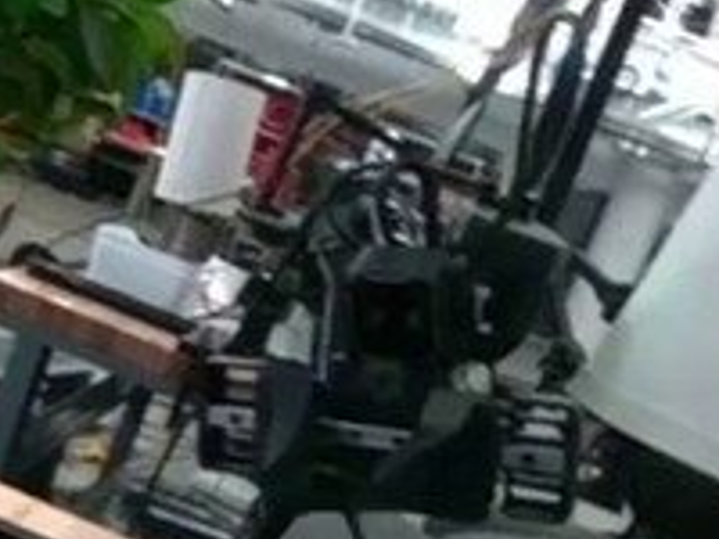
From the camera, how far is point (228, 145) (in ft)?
7.538

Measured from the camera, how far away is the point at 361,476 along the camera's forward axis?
0.604 metres

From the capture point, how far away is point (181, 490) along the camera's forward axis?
289.5cm

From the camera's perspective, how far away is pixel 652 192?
5.086 meters

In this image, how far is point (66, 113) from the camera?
2.018ft

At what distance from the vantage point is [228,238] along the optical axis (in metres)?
2.319

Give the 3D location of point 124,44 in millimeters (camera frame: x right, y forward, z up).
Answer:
(-126, 620, 118)

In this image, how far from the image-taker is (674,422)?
0.526 meters

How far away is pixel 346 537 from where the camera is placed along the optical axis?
0.316 feet

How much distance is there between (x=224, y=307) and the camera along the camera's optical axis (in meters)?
2.021
